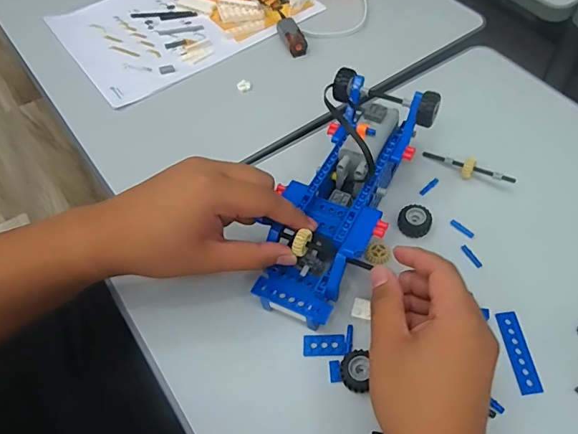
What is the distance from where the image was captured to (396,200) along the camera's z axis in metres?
0.412

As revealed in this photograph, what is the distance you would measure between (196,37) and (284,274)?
1.222 feet

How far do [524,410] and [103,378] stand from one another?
511 mm

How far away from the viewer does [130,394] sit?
0.601 metres

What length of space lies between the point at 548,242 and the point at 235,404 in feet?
0.985

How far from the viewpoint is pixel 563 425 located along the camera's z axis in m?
0.289

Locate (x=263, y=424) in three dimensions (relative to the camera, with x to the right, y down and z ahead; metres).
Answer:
(-0.018, 0.152, 0.326)

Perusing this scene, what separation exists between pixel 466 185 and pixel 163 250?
280 mm

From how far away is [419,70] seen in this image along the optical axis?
51.1 cm

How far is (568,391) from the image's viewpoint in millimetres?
300

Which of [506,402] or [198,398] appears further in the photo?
[198,398]

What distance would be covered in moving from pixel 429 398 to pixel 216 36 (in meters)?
0.503

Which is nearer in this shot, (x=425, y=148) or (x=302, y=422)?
(x=302, y=422)

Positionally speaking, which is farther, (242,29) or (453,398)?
(242,29)

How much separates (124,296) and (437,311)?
25.8 cm

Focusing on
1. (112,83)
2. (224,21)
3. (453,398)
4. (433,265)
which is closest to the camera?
(453,398)

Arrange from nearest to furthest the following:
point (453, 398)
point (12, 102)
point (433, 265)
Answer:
point (453, 398) → point (433, 265) → point (12, 102)

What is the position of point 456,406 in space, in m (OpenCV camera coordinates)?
(0.093, 0.105, 0.235)

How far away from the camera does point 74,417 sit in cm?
57.6

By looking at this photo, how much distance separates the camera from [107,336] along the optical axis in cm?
61.7

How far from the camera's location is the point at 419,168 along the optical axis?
0.435 meters

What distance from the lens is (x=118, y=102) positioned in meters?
0.526

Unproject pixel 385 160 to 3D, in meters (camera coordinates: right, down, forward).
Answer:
(0.084, -0.048, 0.381)
